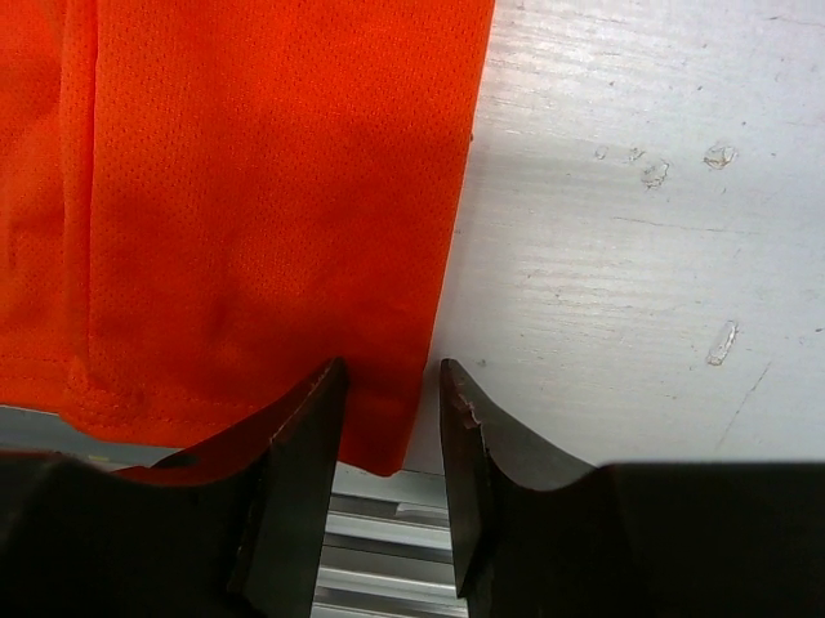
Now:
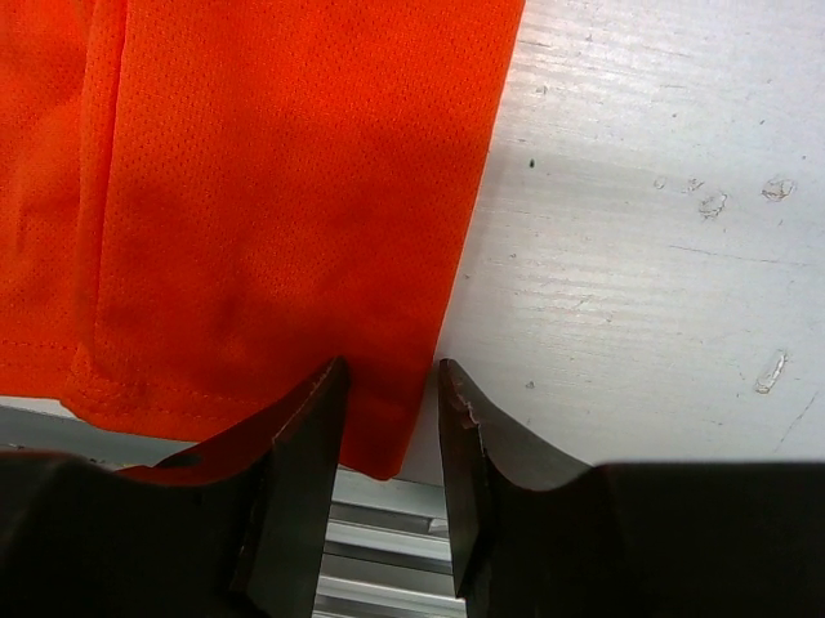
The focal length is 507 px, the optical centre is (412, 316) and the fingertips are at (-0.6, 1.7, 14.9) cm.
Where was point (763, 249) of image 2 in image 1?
[708, 218]
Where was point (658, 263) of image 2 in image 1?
[603, 235]
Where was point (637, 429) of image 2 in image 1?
[592, 405]
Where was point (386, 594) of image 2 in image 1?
[390, 584]
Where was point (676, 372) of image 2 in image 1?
[627, 346]
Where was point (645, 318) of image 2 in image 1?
[593, 292]
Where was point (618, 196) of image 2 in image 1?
[559, 168]
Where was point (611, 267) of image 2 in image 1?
[557, 240]
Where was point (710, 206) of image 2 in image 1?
[653, 176]
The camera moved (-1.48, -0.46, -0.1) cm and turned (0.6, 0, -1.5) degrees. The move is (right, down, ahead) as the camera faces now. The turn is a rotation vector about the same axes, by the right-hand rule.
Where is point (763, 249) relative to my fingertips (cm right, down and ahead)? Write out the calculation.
In image 1: (708, 218)
Lens distortion: small
Corrected for the turn = (708, 218) rotated by (-0.6, 0, 1.5) degrees = (710, 231)
Parallax in x = 710 - 763 = -53 px
Pixels from centre = 710 - 412 = 298 px
Depth = (focal length * move right - pixels from centre * move ahead) / parallax = (507 * (-1.48) - 298 * (-0.1)) / (-53) = (-750.36 - (-29.8)) / (-53) = -720.56 / (-53) = 13.6 cm
Right of the camera: about 9.6 cm
Down from the camera: about -1.8 cm
Offset = (right, down, depth) - fingertips = (9.6, -1.8, 13.6) - (-0.6, 1.7, 14.9) = (10.2, -3.5, -1.3) cm
Is that point where the fingertips would close? no
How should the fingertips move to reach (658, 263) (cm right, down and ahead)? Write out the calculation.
In image 1: (603, 235)
Lens distortion: small
Corrected for the turn = (603, 235) rotated by (-0.6, 0, 1.5) degrees = (605, 245)
Parallax in x = 605 - 658 = -53 px
Pixels from centre = 605 - 412 = 193 px
Depth = (focal length * move right - pixels from centre * move ahead) / parallax = (507 * (-1.48) - 193 * (-0.1)) / (-53) = (-750.36 - (-19.3)) / (-53) = -731.06 / (-53) = 13.8 cm
Right of the camera = (x - centre x) * depth / focal length = (658 - 412) * 13.8 / 507 = 6.7 cm
Down from the camera = (y - centre y) * depth / focal length = (263 - 316) * 13.8 / 507 = -1.4 cm
Offset = (right, down, depth) - fingertips = (6.7, -1.4, 13.8) - (-0.6, 1.7, 14.9) = (7.3, -3.1, -1.1) cm
Is that point where the fingertips would close? no
